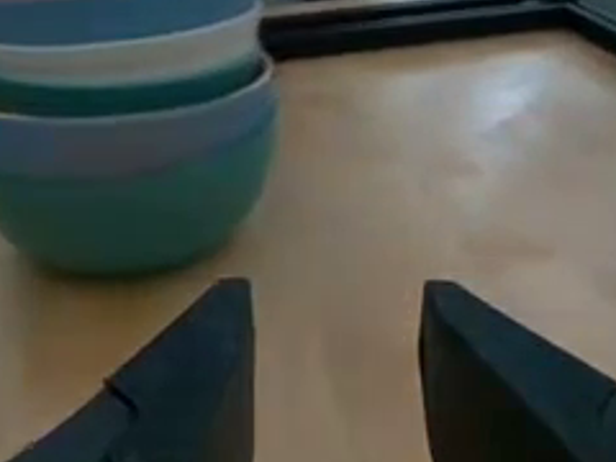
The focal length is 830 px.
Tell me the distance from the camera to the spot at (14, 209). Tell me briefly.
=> 0.374 m, roughly.
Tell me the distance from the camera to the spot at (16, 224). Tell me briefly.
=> 0.380 m, roughly.
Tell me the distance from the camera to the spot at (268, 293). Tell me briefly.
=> 0.402 m, roughly.
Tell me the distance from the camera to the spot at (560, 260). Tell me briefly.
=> 0.413 m, roughly.
